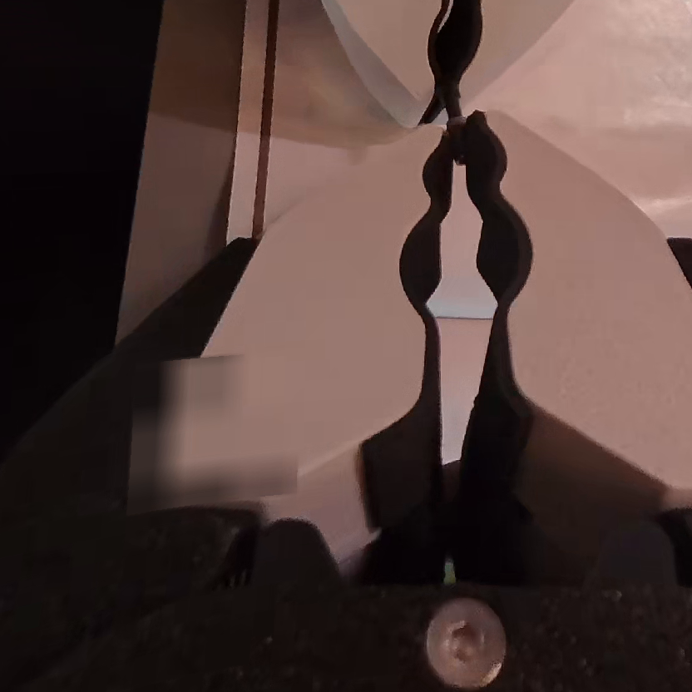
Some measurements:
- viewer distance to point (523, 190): 9.8 cm
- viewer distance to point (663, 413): 6.9 cm
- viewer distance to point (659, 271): 8.3 cm
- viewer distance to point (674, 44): 16.8 cm
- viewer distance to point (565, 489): 7.1 cm
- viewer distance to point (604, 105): 16.9 cm
